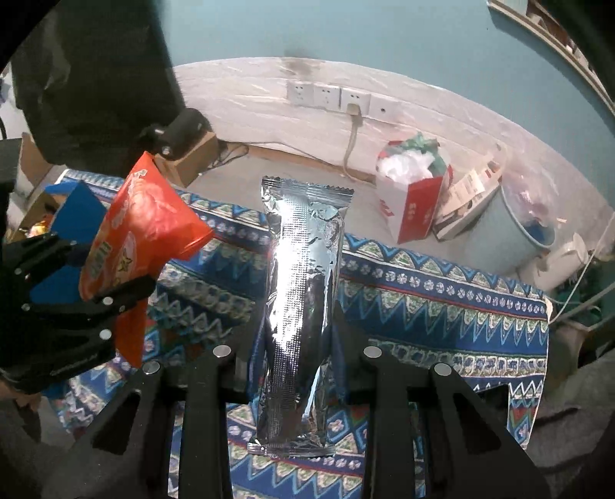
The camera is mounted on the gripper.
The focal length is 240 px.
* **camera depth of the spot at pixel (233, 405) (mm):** 193
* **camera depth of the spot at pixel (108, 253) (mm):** 132
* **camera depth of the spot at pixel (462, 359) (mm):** 193
